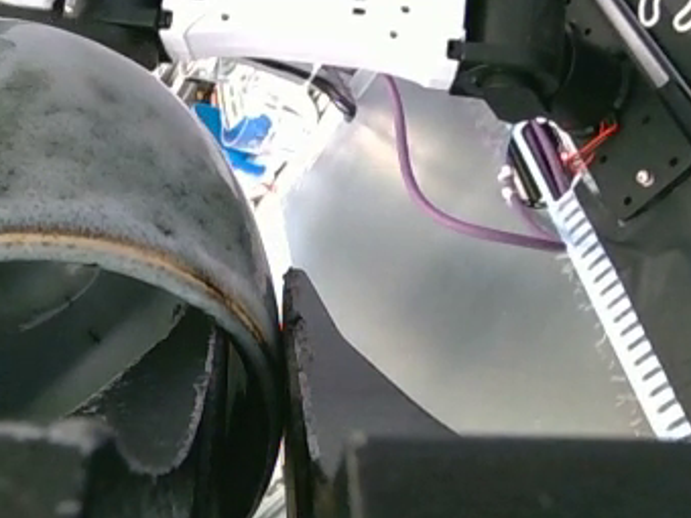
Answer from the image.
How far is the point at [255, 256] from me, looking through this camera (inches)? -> 4.7
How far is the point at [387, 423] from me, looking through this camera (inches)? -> 3.2
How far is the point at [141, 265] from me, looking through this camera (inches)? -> 3.8
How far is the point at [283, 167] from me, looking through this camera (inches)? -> 39.7
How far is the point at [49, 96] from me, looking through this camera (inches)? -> 4.1
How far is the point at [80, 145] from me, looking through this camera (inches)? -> 4.0
